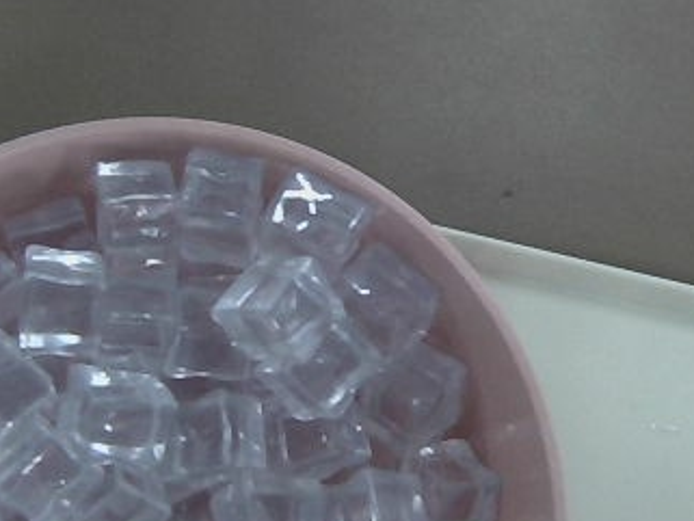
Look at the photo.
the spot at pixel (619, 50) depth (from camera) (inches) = 14.8
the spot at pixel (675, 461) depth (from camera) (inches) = 13.5
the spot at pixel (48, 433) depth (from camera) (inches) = 10.3
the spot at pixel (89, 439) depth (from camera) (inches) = 10.4
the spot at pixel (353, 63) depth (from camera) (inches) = 14.5
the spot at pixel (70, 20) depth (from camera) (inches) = 14.4
